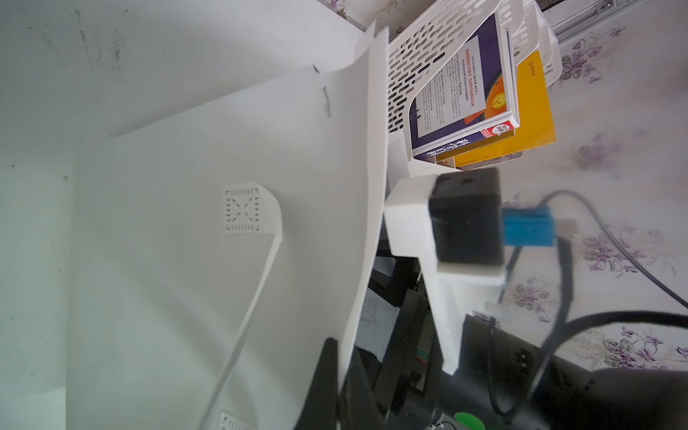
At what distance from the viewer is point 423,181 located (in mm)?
102

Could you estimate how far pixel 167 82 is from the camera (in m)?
0.328

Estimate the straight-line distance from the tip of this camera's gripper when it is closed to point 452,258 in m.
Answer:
0.057

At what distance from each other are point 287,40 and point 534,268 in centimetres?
83.5

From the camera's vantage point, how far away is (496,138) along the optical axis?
41.5 cm

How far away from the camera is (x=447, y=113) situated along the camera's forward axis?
0.445 m

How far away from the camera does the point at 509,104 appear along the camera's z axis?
368mm

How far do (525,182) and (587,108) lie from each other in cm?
21.2

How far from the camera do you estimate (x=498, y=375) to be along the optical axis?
130 mm

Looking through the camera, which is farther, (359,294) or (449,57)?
(449,57)

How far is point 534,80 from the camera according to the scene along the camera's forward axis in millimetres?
510

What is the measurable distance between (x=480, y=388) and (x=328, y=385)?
0.352 ft

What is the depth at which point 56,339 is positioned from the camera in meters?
0.237

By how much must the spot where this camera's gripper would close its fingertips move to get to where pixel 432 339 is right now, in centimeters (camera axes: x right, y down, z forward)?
(5.3, 1.8, 4.3)

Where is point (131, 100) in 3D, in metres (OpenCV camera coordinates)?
(-0.262, -0.131, 0.302)

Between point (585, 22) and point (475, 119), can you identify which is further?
point (585, 22)

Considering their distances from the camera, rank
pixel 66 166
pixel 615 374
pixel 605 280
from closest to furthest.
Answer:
pixel 615 374 < pixel 66 166 < pixel 605 280

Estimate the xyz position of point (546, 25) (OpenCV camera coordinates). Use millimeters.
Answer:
(421, -355, 489)

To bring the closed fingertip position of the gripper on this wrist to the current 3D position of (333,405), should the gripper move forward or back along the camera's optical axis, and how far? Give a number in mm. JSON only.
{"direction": "back", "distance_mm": 32}

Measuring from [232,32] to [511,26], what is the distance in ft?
1.584

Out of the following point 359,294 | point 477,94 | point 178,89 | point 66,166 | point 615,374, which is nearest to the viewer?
point 359,294

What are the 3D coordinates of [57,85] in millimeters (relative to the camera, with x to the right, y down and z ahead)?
(-312, -131, 265)

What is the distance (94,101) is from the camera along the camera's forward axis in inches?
11.08

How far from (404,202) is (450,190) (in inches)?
0.71

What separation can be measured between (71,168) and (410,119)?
1.724 feet

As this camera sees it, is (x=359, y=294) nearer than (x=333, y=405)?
No

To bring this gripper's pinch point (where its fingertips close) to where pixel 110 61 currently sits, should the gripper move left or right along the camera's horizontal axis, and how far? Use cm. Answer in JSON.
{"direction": "left", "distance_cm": 28.2}
